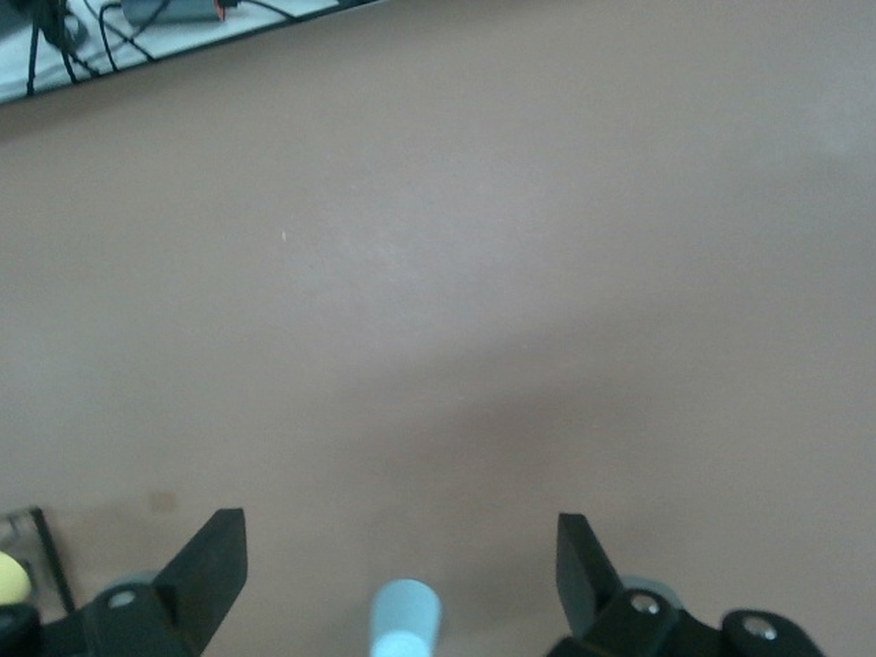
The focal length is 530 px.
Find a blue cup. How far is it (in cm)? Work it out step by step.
Pixel: (405, 616)
Opposite edges: (370, 617), (441, 617)
Apparent size = 441 − 370 = 71 px
Physical size ≈ 7.8 cm
Depth = focal length × physical size / apparent size = 530 × 7.8 / 71 = 58.2 cm
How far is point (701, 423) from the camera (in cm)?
59.1
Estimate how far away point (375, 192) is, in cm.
57.1
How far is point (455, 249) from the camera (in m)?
0.576
